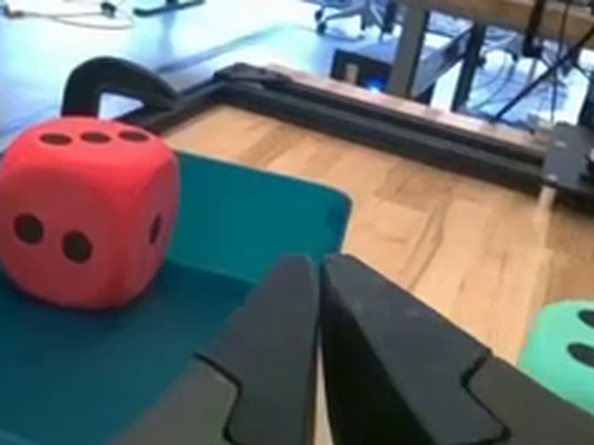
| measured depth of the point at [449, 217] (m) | 0.635 |
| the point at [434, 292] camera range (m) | 0.521 |
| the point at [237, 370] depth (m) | 0.073 |
